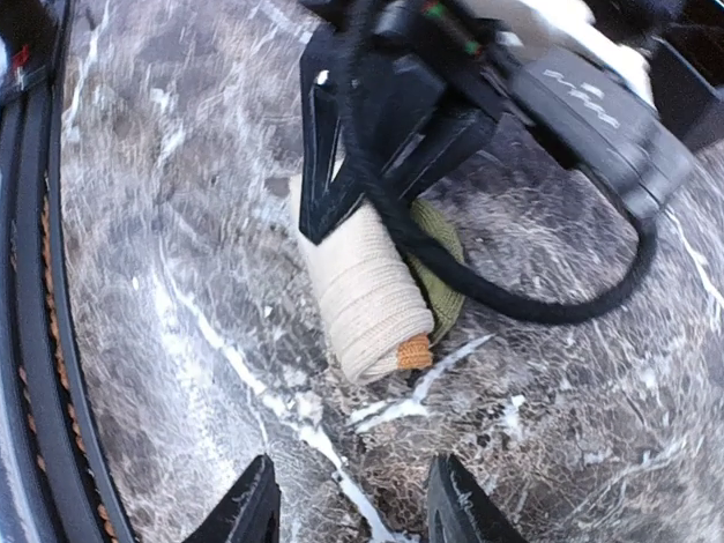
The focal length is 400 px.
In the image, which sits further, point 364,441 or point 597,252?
point 597,252

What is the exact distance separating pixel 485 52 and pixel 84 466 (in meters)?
0.237

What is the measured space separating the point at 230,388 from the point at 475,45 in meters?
0.161

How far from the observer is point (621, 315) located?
0.170 meters

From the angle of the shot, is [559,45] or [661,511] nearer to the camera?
[559,45]

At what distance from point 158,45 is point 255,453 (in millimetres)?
308

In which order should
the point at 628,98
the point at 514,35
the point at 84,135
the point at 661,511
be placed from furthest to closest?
the point at 84,135, the point at 661,511, the point at 514,35, the point at 628,98

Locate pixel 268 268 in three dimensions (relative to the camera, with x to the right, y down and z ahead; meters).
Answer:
(-0.043, -0.001, 0.177)

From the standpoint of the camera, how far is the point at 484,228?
188 mm

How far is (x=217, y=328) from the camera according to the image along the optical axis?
6.49 inches

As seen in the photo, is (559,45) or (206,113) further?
(206,113)

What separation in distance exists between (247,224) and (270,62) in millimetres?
132

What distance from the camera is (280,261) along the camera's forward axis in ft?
0.586

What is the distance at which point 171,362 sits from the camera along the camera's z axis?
0.518 feet

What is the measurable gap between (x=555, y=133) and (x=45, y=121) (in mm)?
340

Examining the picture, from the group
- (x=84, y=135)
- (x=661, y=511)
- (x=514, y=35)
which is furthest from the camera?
(x=84, y=135)

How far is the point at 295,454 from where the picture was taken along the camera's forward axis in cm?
14.4

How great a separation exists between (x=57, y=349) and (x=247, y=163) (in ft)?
0.471

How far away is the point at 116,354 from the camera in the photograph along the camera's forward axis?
158 millimetres

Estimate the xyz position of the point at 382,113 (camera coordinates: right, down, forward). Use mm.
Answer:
(7, -50, 119)

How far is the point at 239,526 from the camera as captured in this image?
0.062 meters

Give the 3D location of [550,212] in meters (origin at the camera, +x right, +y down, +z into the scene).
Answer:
(0.101, -0.032, 0.194)

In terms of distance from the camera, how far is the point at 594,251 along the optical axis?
0.184 meters
